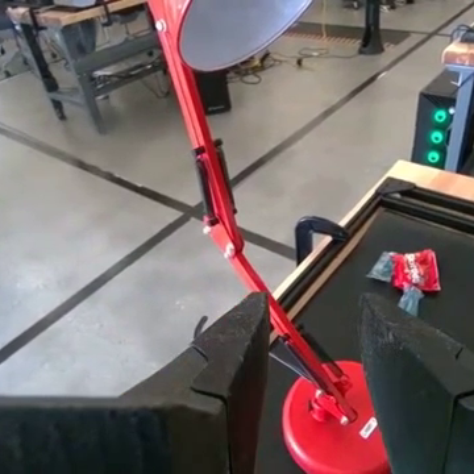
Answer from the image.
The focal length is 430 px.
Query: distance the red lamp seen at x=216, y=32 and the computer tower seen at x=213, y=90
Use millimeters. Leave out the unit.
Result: 3322
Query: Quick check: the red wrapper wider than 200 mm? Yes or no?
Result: no
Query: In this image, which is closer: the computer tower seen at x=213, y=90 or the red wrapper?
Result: red wrapper
